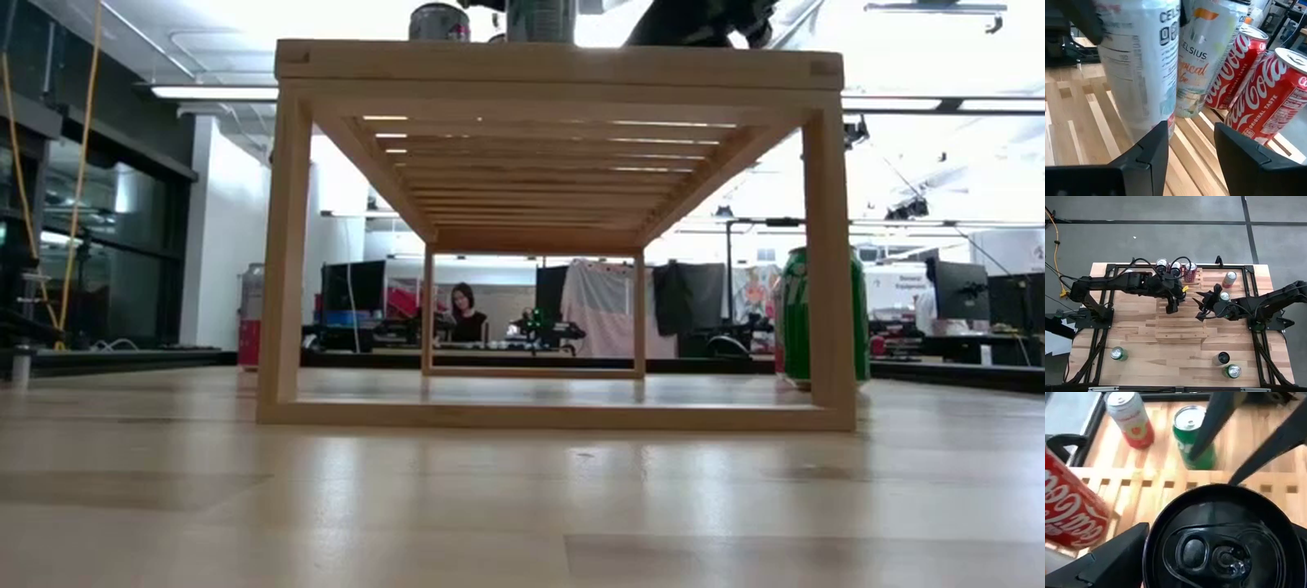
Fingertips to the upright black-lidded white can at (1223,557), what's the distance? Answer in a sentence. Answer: The gap from the gripper tips to the upright black-lidded white can at (1223,557) is around 2.4 cm.
